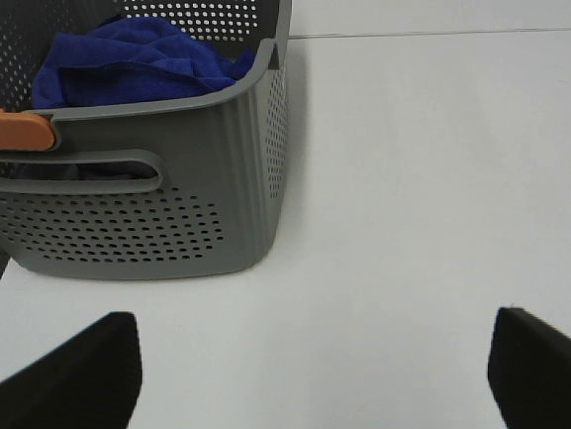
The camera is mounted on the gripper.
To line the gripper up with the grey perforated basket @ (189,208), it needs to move 8.7 cm left.
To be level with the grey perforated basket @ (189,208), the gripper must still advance 23.0 cm.
